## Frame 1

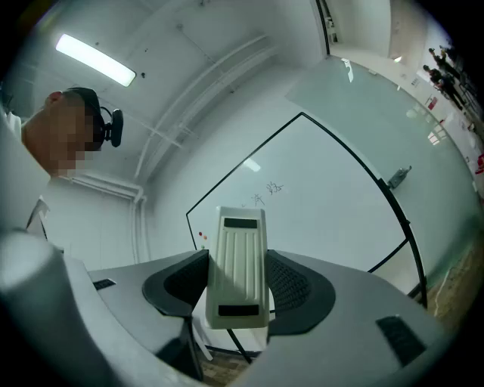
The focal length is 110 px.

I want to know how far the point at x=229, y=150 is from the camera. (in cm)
134

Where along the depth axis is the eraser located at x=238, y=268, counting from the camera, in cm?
9

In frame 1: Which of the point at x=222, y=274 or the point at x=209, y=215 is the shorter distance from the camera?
point at x=222, y=274

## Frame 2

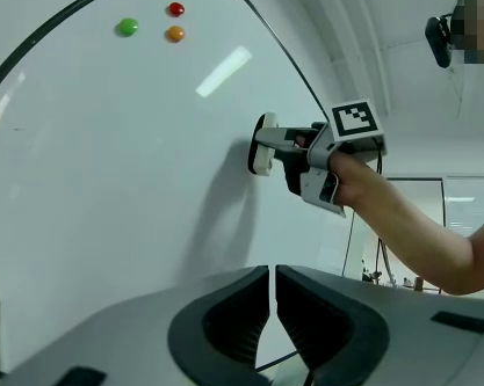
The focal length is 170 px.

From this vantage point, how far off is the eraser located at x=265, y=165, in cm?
28

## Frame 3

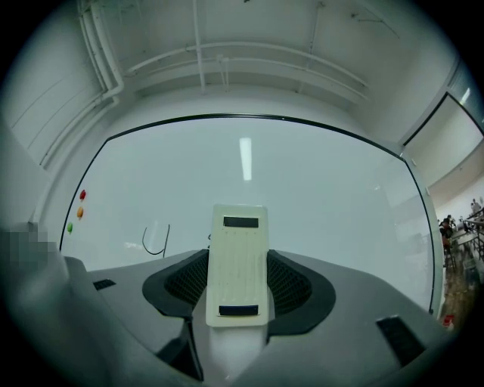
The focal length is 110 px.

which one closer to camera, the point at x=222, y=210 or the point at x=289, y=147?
point at x=222, y=210

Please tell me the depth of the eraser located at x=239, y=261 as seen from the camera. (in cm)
9

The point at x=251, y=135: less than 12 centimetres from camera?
no

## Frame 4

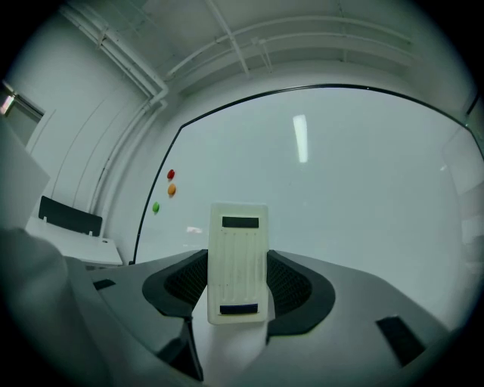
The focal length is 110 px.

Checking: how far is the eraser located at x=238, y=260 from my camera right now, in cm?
9

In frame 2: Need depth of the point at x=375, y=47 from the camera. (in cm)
123

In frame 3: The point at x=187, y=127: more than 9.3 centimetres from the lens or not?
yes

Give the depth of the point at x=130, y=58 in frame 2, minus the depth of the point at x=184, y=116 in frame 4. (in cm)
-109

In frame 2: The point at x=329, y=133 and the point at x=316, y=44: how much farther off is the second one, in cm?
121

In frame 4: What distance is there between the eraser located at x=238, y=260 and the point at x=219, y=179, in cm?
15

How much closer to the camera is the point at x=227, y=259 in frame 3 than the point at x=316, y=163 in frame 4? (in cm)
5

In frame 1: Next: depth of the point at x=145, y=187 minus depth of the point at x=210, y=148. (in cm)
71

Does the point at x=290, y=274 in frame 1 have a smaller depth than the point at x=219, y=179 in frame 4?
yes

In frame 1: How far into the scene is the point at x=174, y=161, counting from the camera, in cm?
206

